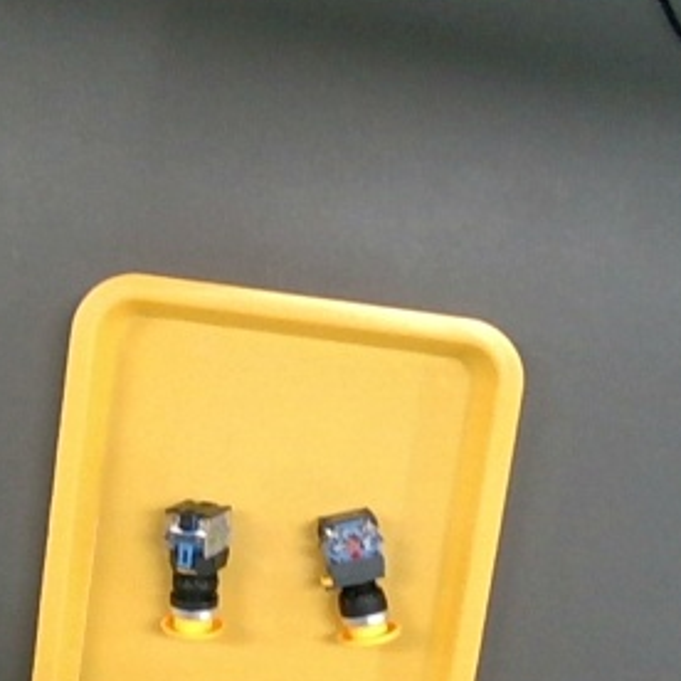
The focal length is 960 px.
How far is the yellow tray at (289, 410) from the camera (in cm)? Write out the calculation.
Real size ~ 26.3 cm
Edges: (49, 538), (487, 597)
Size in pixels = sqrt((487 - 49)**2 + (597 - 538)**2) = 442 px
Distance = focal length * real size / size in pixels = 960 * 26.3 / 442 = 57.1 cm
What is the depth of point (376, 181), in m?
0.570
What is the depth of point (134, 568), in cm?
59.4
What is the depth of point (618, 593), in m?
0.598
